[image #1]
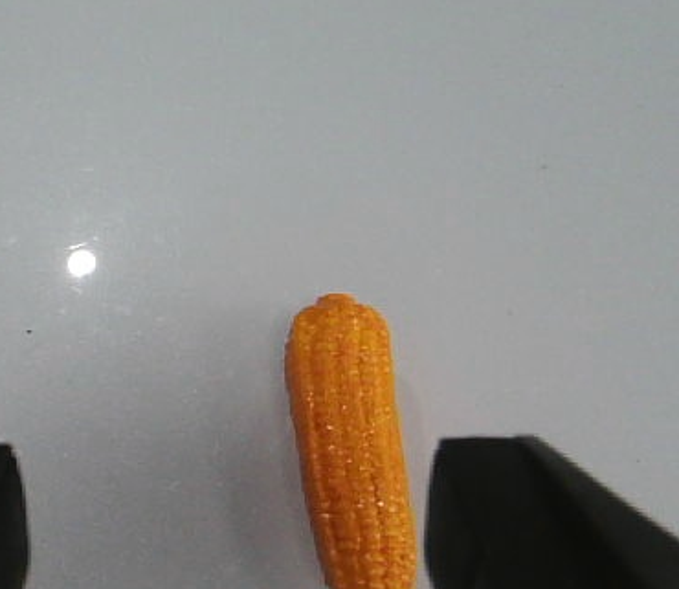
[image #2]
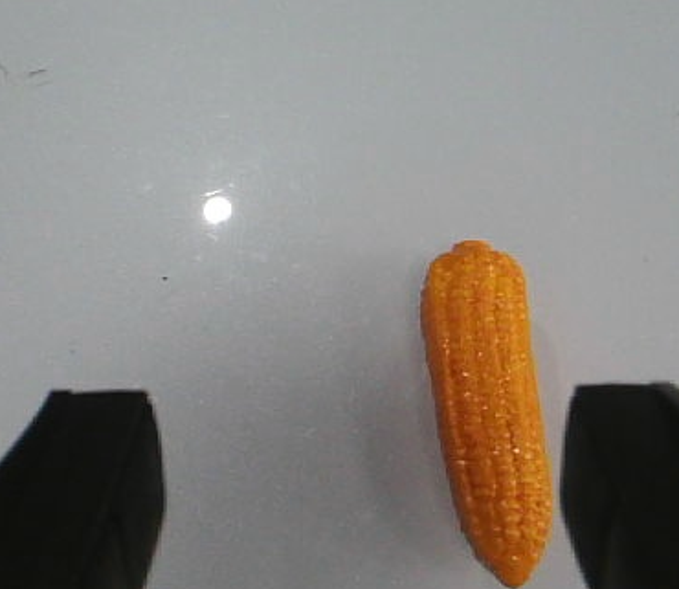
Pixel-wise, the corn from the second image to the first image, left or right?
left
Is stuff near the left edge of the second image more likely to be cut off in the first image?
yes
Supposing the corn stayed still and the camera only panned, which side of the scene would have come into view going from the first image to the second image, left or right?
left
